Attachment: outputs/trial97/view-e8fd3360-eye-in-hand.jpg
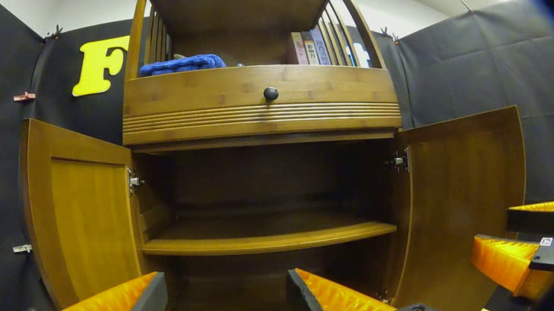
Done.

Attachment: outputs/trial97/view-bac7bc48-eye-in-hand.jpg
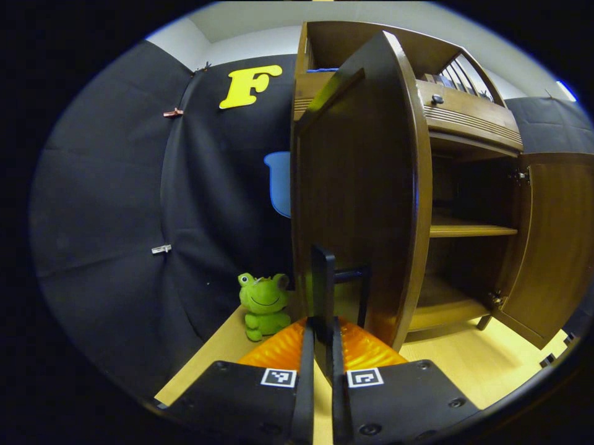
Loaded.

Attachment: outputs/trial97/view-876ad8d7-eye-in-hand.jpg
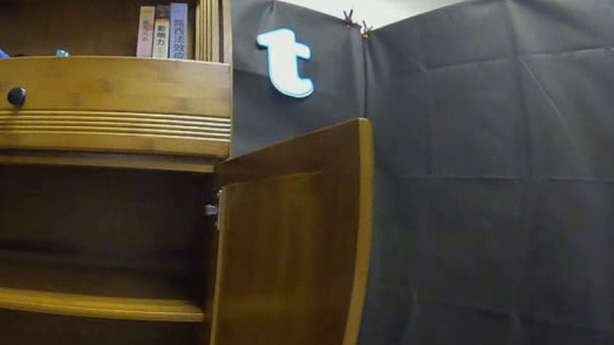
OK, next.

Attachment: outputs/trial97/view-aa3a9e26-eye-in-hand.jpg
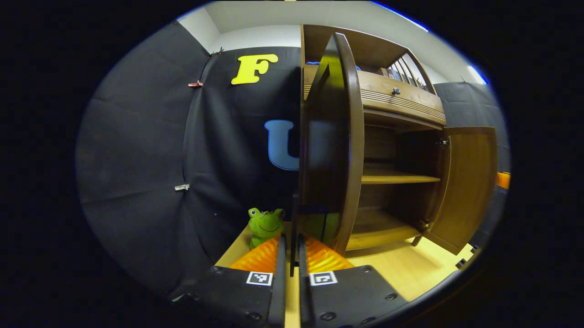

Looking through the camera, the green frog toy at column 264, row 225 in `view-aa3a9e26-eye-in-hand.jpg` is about 48.2 cm away.
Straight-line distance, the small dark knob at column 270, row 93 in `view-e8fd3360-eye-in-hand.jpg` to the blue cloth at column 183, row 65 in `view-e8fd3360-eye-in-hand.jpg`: 21.9 cm.
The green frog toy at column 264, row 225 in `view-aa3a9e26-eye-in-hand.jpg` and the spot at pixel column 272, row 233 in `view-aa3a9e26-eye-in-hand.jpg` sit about 4.6 cm from each other.
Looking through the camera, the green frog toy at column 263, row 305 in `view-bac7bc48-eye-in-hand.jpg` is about 48.8 cm away.
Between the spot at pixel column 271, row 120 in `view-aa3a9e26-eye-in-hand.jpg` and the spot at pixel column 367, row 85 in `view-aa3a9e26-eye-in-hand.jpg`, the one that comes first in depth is the spot at pixel column 367, row 85 in `view-aa3a9e26-eye-in-hand.jpg`.
